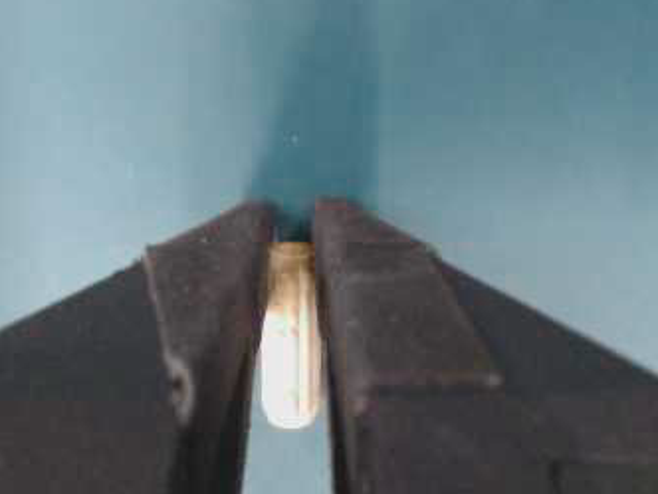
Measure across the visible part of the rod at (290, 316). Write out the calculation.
Physical size ≈ 2.6 cm
Edges: (290, 241), (290, 429)
Size in the image = 429 - 241 = 188 px
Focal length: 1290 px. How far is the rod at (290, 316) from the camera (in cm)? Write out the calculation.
Distance from the camera = focal length * physical size / size in the image = 1290 * 2.6 / 188 = 17.8 cm
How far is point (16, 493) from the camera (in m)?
0.08
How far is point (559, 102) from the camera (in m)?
0.17
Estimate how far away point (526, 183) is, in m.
0.17
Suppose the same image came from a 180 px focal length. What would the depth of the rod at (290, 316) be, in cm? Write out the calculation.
Distance from the camera = focal length * physical size / size in the image = 180 * 2.6 / 188 = 2.5 cm
